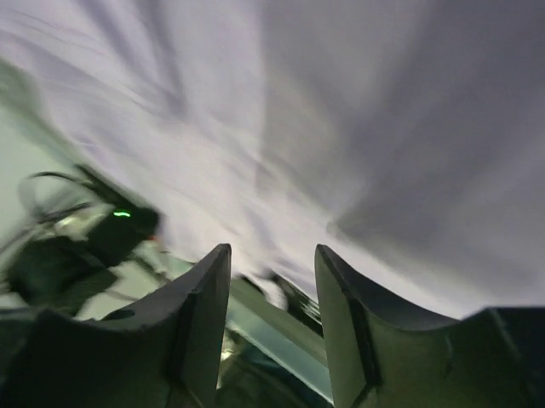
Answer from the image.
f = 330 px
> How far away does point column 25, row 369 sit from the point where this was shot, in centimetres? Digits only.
3.3
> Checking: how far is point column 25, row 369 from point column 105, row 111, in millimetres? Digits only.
213
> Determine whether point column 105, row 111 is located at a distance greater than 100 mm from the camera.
yes
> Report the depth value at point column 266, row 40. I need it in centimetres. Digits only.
9.5
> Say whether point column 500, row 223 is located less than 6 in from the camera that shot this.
yes
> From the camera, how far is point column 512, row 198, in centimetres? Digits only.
8.7
